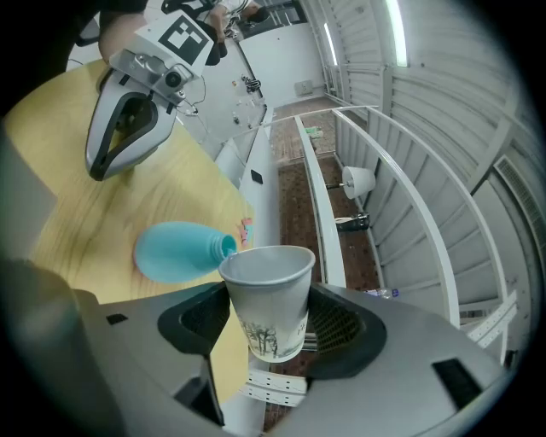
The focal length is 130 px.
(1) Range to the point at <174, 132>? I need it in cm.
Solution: 19.3
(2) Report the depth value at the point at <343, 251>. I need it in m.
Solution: 0.947
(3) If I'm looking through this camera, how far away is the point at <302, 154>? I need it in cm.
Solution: 184.3
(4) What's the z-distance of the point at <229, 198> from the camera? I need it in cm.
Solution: 35.8
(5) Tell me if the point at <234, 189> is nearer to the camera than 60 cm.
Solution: Yes
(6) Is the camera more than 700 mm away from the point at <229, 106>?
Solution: Yes
